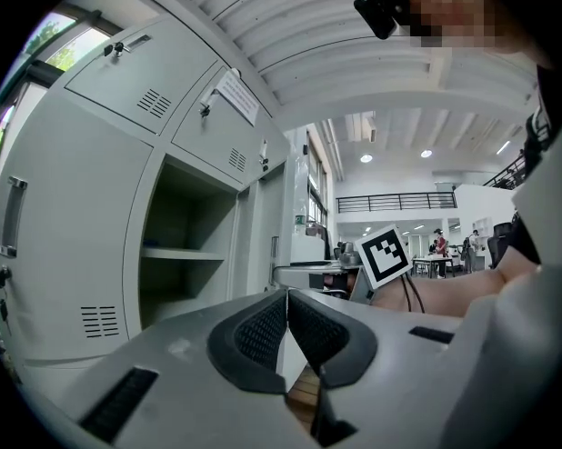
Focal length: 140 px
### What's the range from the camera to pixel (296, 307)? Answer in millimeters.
94 mm

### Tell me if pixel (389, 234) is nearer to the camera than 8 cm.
nope

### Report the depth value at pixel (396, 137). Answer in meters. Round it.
3.49 m

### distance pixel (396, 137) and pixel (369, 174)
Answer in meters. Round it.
2.00 m

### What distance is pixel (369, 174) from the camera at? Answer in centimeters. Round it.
531 cm

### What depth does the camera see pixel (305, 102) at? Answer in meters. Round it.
1.25 m

